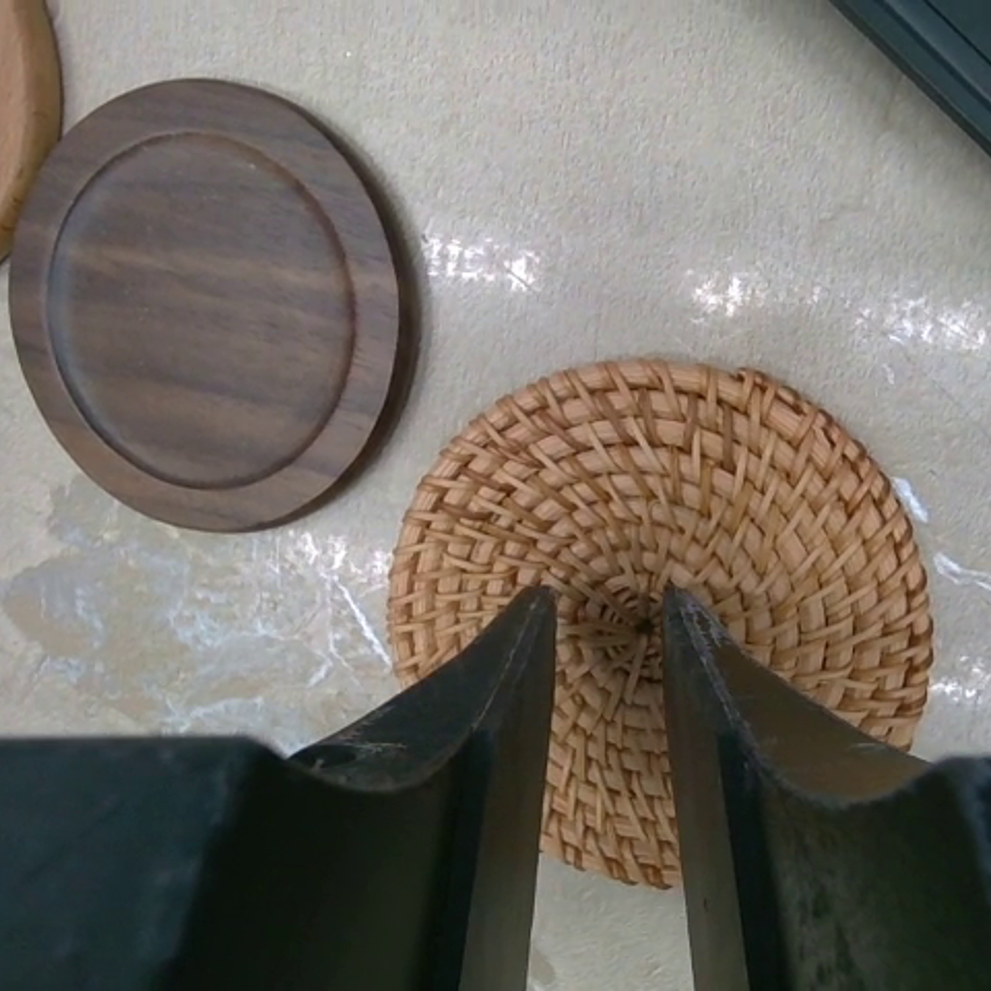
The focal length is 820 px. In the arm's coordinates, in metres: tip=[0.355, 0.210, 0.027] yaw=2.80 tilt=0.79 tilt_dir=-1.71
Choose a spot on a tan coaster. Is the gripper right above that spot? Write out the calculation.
Tan coaster: pixel (612, 484)
Where the gripper would land: (612, 597)
Gap right in the image ≈ 0.000 m
Gap up in the image ≈ 0.022 m
Image right, in the arm's axes = (cos(yaw), sin(yaw)) = (cos(2.80), sin(2.80)) = (-0.942, 0.335)
Image up, in the arm's axes = (-sin(yaw), cos(yaw)) = (-0.335, -0.942)
Move = gap right * image right + gap up * image up = 0.000 * (-0.942, 0.335) + 0.022 * (-0.335, -0.942) = (-0.007, -0.021) m
New position = tip + move = (0.355, 0.210) + (-0.007, -0.021) = (0.348, 0.189) m
Distance to move = sqrt((-0.007)^2 + (-0.021)^2) = 0.022 m
Lined up (within 0.02 m)? 0.022 >= 0.02, so no
